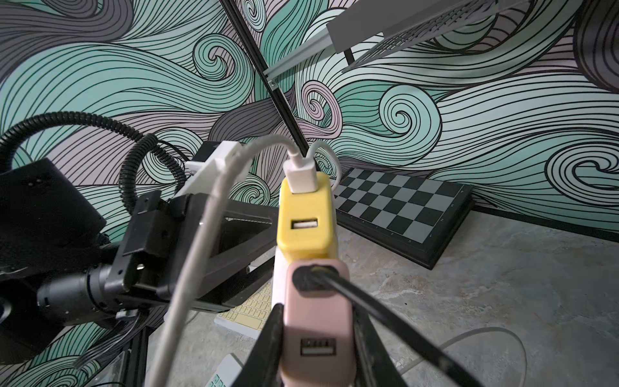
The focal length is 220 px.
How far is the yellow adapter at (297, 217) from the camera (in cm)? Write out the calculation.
True size ≈ 2.6 cm
Endpoints: (278, 220), (334, 214)
Apparent size = √((334 - 278)² + (220 - 214)²) = 56 px
Distance = focal length · true size / apparent size = 220 · 2.6 / 56 = 10.2 cm
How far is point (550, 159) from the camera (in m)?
0.335
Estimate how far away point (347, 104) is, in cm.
56.9
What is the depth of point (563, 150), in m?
0.318
